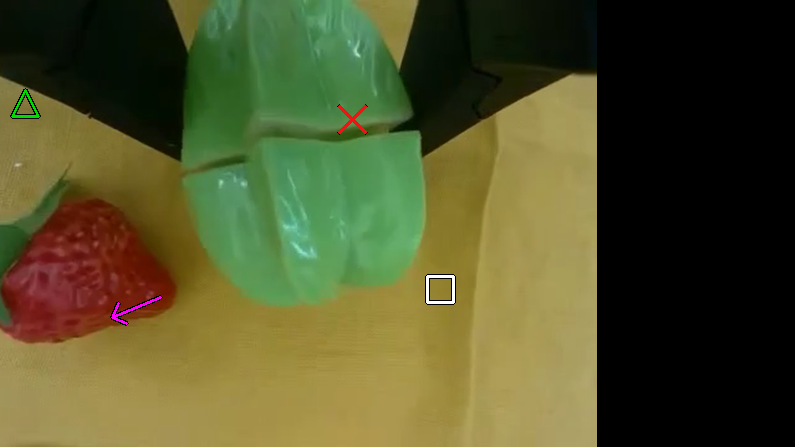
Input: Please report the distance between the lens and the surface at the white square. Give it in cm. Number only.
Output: 11.3
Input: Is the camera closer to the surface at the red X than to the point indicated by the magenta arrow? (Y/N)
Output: Y
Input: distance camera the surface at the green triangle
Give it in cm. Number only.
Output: 10.3
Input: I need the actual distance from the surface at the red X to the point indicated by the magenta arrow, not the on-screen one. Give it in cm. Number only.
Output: 7.0
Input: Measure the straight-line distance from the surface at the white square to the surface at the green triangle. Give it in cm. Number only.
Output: 11.8
